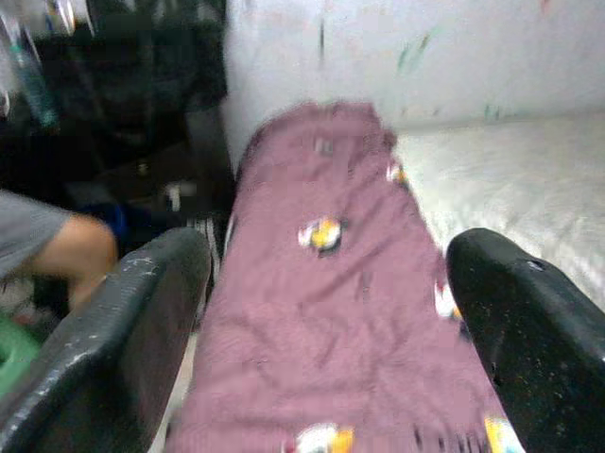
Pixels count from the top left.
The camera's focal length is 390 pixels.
What is the depth value of the spot at pixel (388, 200)? 0.889 m
So how far away from us is the spot at pixel (75, 39) in this picture? 0.904 m
Depth to the spot at pixel (181, 268), please. 0.080 m
From where this photo was taken, how far away is the spot at pixel (286, 407)? 0.477 m
Range to the spot at pixel (118, 29)? 0.896 m
quick q: the spot at pixel (319, 223) under 1 m from the cam? yep
